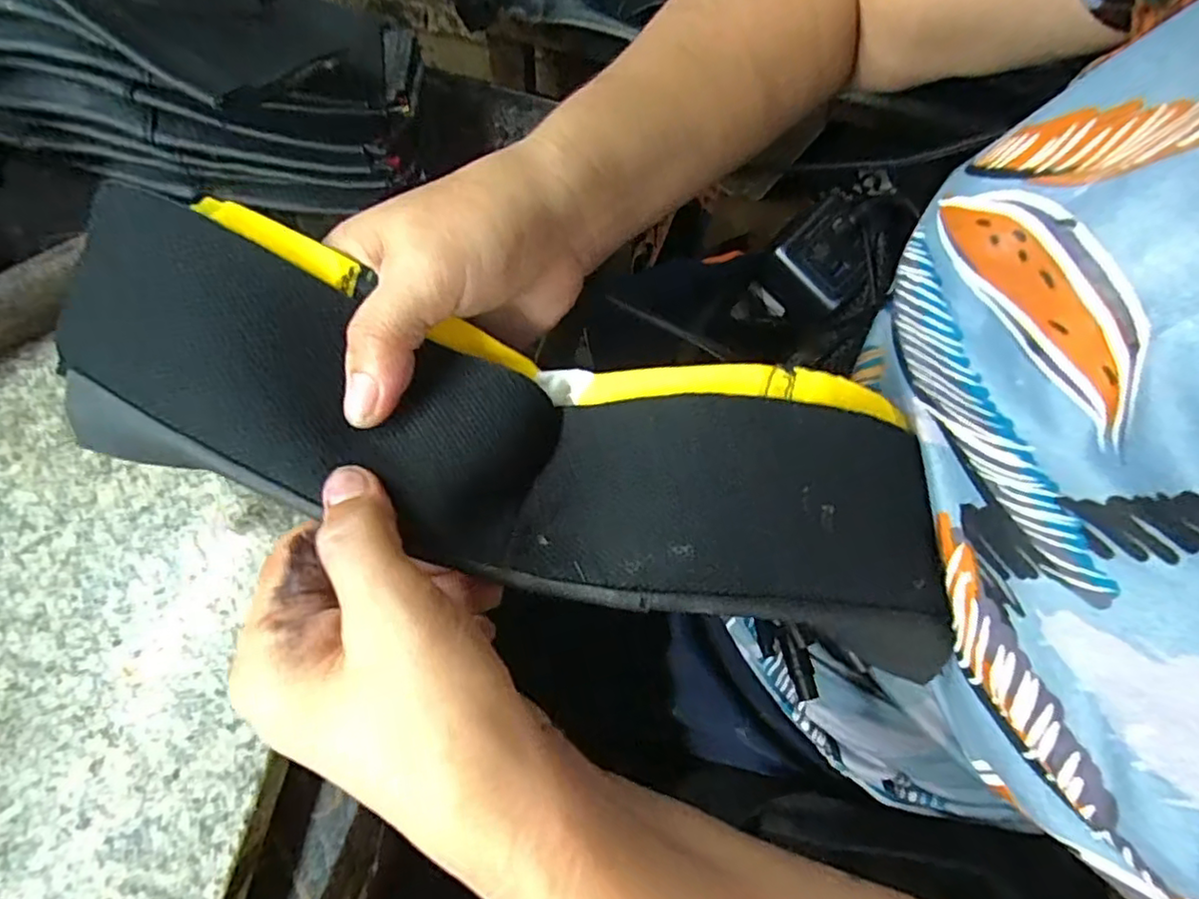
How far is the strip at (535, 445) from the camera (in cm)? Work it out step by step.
Edges: (61, 316), (941, 570)
Actual size ≈ 29.9 cm
Size in the image = √((941 − 61)² + (570 − 316)²) = 916 px
Focal length ≈ 640 px
Distance from the camera = focal length × actual size ÷ size in the image = 640 × 29.9 ÷ 916 = 20.9 cm
